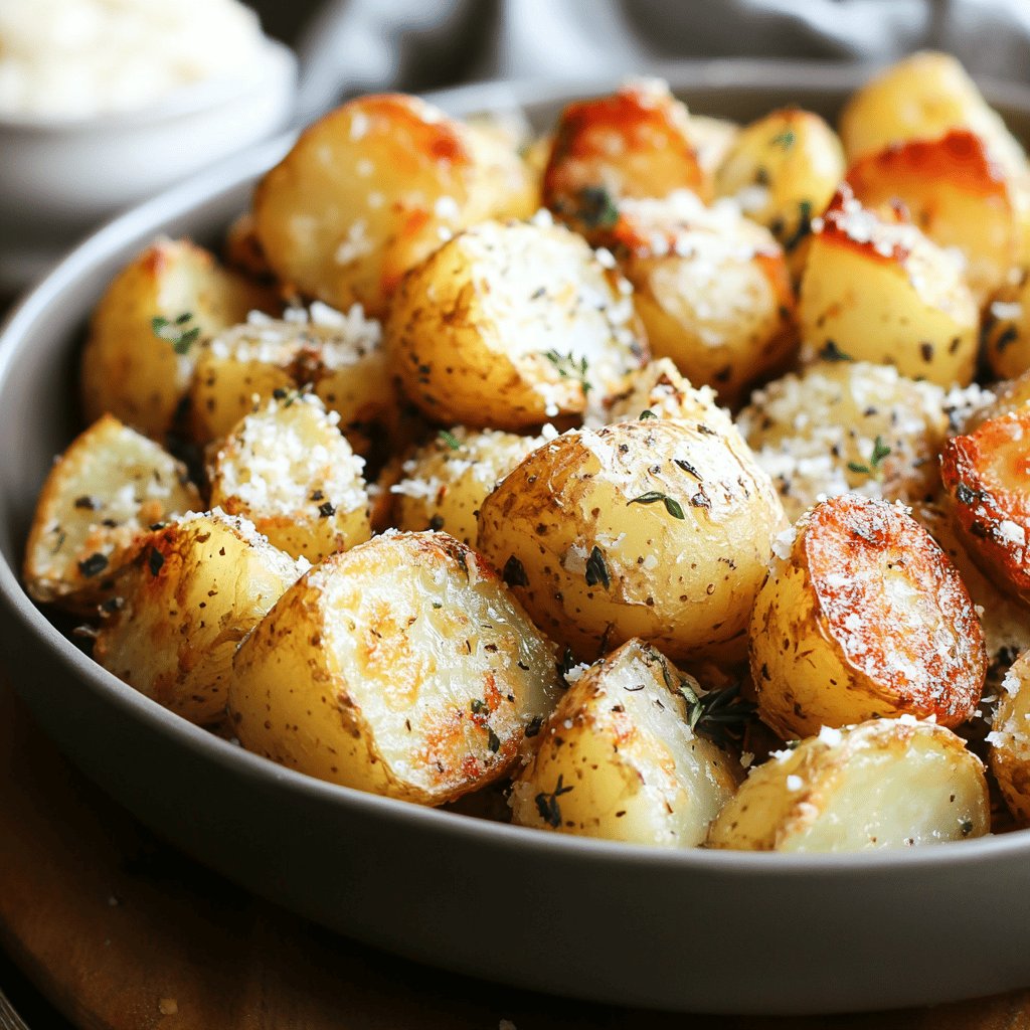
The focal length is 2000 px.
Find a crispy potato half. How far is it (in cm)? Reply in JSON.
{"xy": [396, 672], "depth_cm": 27.9}
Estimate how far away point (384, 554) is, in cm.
28.4
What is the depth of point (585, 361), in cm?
33.0
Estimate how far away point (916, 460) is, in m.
0.327
